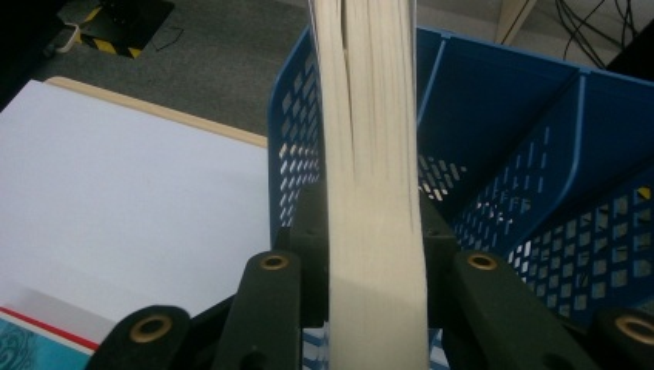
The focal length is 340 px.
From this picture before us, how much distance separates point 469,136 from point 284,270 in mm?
253

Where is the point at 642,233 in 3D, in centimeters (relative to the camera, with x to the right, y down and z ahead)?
(20.9, 3.1, 21.9)

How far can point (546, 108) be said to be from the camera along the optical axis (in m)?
0.220

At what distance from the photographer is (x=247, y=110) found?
1.285 metres

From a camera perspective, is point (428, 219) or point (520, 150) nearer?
point (428, 219)

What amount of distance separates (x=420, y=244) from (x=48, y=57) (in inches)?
71.99

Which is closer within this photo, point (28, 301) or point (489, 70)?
point (489, 70)

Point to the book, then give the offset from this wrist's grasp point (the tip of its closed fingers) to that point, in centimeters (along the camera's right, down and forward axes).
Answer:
(374,178), offset (0.2, -1.0, -3.4)

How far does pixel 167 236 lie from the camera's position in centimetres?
43.3

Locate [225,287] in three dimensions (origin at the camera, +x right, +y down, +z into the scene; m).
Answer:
(-0.122, 0.123, 0.407)

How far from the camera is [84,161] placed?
1.566ft

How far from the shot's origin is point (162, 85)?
52.53 inches

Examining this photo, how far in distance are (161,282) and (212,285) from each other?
6.3cm

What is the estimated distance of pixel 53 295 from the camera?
0.403 metres

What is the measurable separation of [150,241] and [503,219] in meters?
0.405

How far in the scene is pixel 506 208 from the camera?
0.775 ft

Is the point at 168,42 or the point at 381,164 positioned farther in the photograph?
the point at 168,42

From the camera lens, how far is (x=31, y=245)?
1.404 feet
